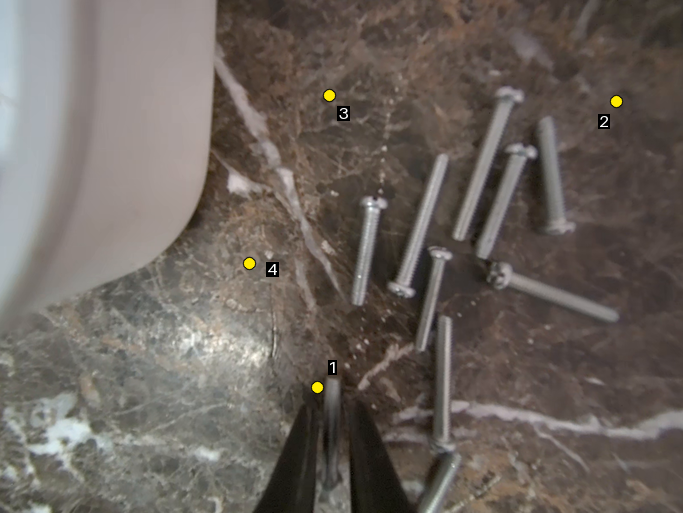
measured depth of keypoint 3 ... 9.2 cm
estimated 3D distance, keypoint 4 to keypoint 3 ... 5.8 cm
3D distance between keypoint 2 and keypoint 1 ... 13.0 cm
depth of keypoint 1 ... 10.3 cm
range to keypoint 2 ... 9.4 cm
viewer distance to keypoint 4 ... 9.8 cm
